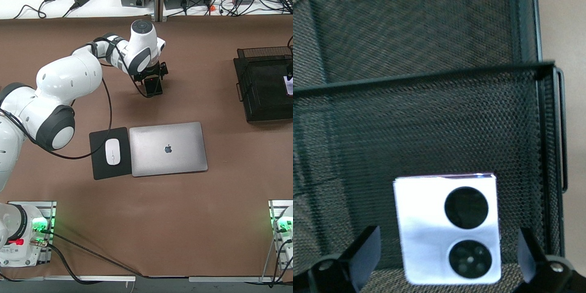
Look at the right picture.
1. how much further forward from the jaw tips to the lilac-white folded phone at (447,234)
9 millimetres
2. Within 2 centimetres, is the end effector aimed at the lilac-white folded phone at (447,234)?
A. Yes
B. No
A. Yes
